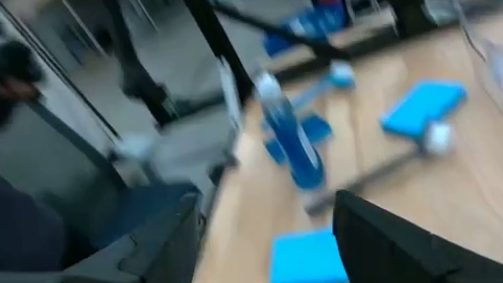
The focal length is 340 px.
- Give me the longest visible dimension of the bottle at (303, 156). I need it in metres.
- About 0.175m.
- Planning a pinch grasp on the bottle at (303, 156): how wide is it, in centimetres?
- Just about 3.5cm.
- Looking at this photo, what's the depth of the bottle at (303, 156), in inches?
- 17.8in, roughly.
